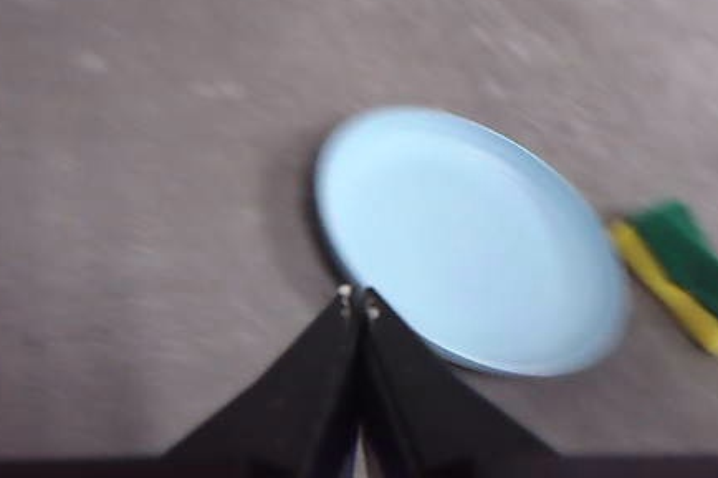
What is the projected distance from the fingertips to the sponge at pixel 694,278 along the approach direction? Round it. Roughly 13 in.
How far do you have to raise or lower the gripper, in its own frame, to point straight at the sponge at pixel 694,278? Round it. Move 7 in down.
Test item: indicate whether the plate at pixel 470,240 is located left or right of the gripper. My answer: right.
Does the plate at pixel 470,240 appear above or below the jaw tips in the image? The plate at pixel 470,240 appears above the jaw tips in the image.
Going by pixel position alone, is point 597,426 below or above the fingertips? Point 597,426 appears below the fingertips in the image.
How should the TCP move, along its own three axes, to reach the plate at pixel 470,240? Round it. It's 3 in right, 5 in down and 12 in forward in the gripper's frame.
